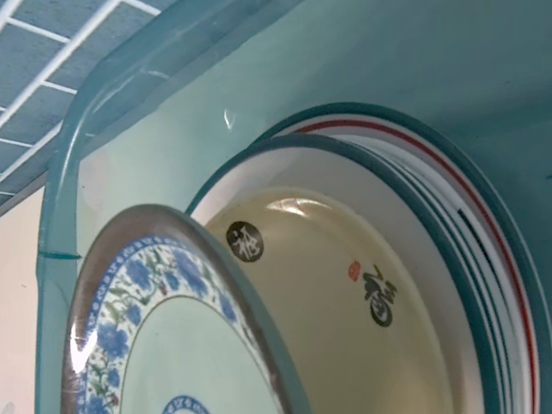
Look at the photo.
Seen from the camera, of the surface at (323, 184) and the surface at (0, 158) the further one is the surface at (0, 158).
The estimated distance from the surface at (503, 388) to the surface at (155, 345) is 0.11 metres.
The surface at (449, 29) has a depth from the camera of 0.21 metres.
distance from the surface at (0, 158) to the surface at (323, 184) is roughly 0.46 metres
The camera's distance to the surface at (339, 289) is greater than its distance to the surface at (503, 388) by 0.04 metres.
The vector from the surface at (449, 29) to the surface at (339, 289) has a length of 0.11 metres.
